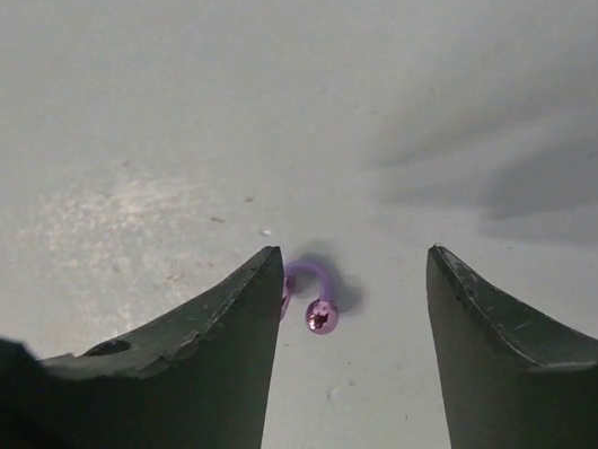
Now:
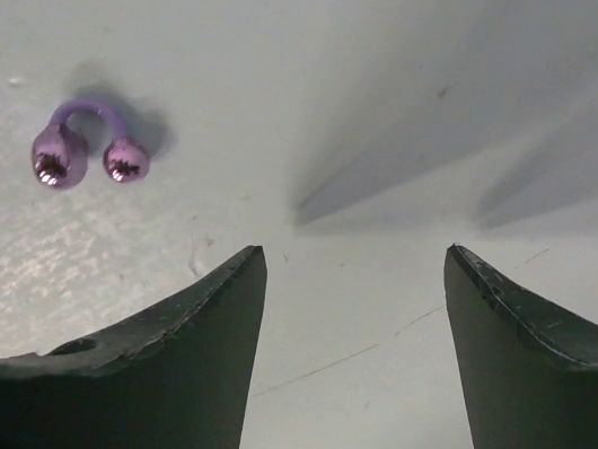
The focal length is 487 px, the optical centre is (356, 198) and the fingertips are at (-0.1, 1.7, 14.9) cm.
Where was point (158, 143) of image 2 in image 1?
[349, 307]
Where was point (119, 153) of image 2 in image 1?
[320, 309]
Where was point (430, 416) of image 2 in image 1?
out of view
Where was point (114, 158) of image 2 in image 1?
[316, 312]
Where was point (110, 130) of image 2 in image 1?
[320, 291]
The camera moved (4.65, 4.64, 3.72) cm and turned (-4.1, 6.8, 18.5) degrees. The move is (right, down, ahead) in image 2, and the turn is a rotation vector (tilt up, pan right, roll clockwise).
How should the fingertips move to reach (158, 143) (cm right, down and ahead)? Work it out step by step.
In image 1: (349, 307)
Lens distortion: small
Without the rotation = (349, 307) rotated by (4.1, -6.8, -18.5) degrees = (322, 278)
Disparity in x = 322 - 158 = 164 px
Pixels from centre = 322 - 356 = -34 px
Depth = (focal length * move right - pixels from centre * move ahead) / disparity = (487 * 4.65 - (-34) * 3.72) / 164 = (2264.55 - (-126.48)) / 164 = 2391.03 / 164 = 14.6 cm
Right of the camera = (x - centre x) * depth / focal length = (158 - 356) * 14.6 / 487 = -5.9 cm
Down from the camera = (y - centre y) * depth / focal length = (143 - 198) * 14.6 / 487 = -1.6 cm
From the fingertips = (right, down, depth) - fingertips = (-5.9, -1.6, 14.6) - (-0.1, 1.7, 14.9) = (-5.8, -3.3, -0.3) cm
If I closed now, would that point be between the fingertips? no
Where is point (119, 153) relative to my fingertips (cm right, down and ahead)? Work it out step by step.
In image 1: (320, 309)
Lens distortion: small
Without the rotation = (320, 309) rotated by (4.1, -6.8, -18.5) degrees = (295, 289)
Disparity in x = 295 - 119 = 176 px
Pixels from centre = 295 - 356 = -61 px
Depth = (focal length * move right - pixels from centre * move ahead) / disparity = (487 * 4.65 - (-61) * 3.72) / 176 = (2264.55 - (-226.92)) / 176 = 2491.47 / 176 = 14.2 cm
Right of the camera = (x - centre x) * depth / focal length = (119 - 356) * 14.2 / 487 = -6.9 cm
Down from the camera = (y - centre y) * depth / focal length = (153 - 198) * 14.2 / 487 = -1.3 cm
From the fingertips = (right, down, depth) - fingertips = (-6.9, -1.3, 14.2) - (-0.1, 1.7, 14.9) = (-6.8, -3.0, -0.7) cm
If I closed now, would that point be between the fingertips? no
